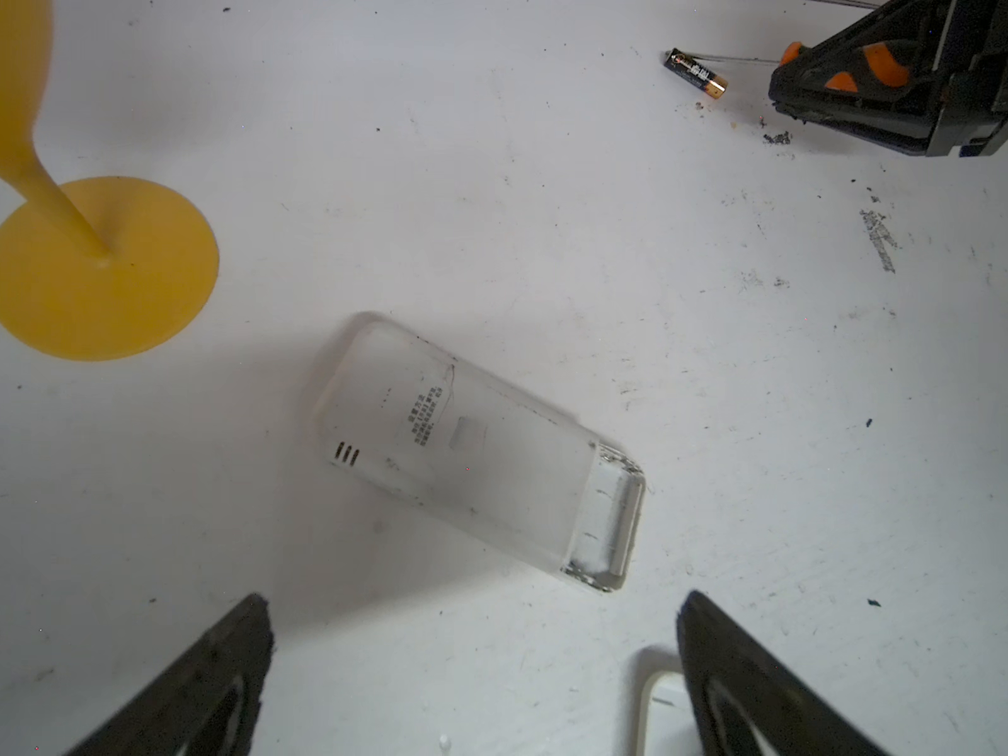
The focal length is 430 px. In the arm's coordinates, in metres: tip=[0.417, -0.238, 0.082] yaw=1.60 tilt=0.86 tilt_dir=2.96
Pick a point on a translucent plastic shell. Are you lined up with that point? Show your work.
Translucent plastic shell: at (475, 451)
Going straight down, the gripper lands at: (423, 587)
Offset right in the image ≈ 0.015 m
Offset up in the image ≈ 0.045 m
Image right, in the arm's axes = (cos(yaw), sin(yaw)) = (cos(1.60), sin(1.60)) = (-0.029, 1.000)
Image up, in the arm's axes = (-sin(yaw), cos(yaw)) = (-1.000, -0.029)
Move = offset right × image right + offset up × image up = 0.015 × (-0.029, 1.000) + 0.045 × (-1.000, -0.029) = (-0.045, 0.014) m
New position = tip + move = (0.417, -0.238) + (-0.045, 0.014) = (0.372, -0.224) m
Distance to move = √((-0.045)² + 0.014²) = 0.047 m
Lined up (within 0.02 m)? 0.047 ≥ 0.02, so no
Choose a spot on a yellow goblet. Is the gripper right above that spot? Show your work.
Yellow goblet: at (98, 268)
Going straight down, the gripper lands at: (423, 587)
Offset right in the image ≈ -0.127 m
Offset up in the image ≈ 0.105 m
Image right, in the arm's axes = (cos(yaw), sin(yaw)) = (cos(1.60), sin(1.60)) = (-0.029, 1.000)
Image up, in the arm's axes = (-sin(yaw), cos(yaw)) = (-1.000, -0.029)
Move = offset right × image right + offset up × image up = -0.127 × (-0.029, 1.000) + 0.105 × (-1.000, -0.029) = (-0.101, -0.130) m
New position = tip + move = (0.417, -0.238) + (-0.101, -0.130) = (0.316, -0.368) m
Distance to move = √((-0.101)² + (-0.130)²) = 0.165 m
Lined up (within 0.02 m)? 0.165 ≥ 0.02, so no
